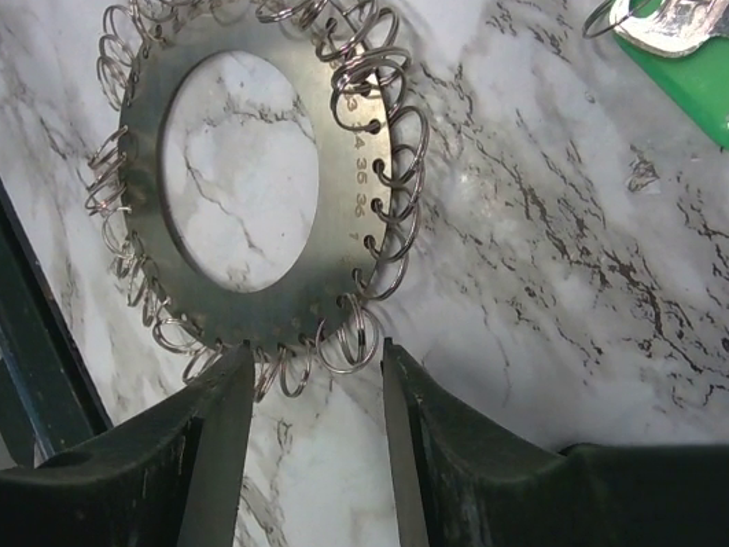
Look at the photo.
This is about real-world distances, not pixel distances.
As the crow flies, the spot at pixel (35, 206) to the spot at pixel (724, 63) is 316 mm.
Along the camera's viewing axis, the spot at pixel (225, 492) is 109 mm out.
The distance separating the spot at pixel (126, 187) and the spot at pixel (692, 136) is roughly 213 mm.
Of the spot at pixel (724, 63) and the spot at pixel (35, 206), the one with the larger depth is the spot at pixel (35, 206).
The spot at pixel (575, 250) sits 137 mm from the camera.
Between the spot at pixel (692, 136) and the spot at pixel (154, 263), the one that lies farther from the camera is the spot at pixel (154, 263).
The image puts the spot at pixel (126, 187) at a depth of 236 mm.
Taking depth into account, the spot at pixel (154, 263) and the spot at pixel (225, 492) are 148 mm apart.
